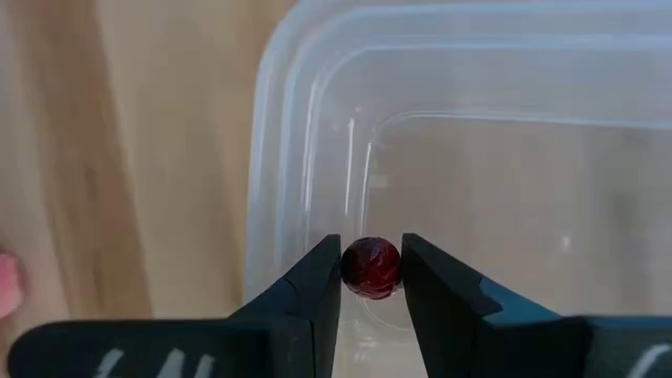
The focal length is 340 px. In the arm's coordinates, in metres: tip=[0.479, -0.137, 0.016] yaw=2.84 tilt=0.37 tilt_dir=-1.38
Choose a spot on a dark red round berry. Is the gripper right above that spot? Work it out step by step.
Dark red round berry: at (370, 260)
Where the gripper would land: (372, 250)
Error right in the picture ≈ 0.001 m
Error up in the picture ≈ -0.001 m
Picture right, in the arm's axes = (cos(yaw), sin(yaw)) = (cos(2.84), sin(2.84)) = (-0.955, 0.297)
Picture up, in the arm's axes = (-sin(yaw), cos(yaw)) = (-0.297, -0.955)
Move = error right * picture right + error up * picture up = 0.001 * (-0.955, 0.297) + (-0.001) * (-0.297, -0.955) = (-0.001, 0.001) m
Goal = tip + move = (0.479, -0.137) + (-0.001, 0.001) = (0.478, -0.136) m
Length of the move = sqrt((-0.001)^2 + 0.001^2) = 0.001 m
Lined up (within 0.02 m)? 0.001 < 0.02, so yes
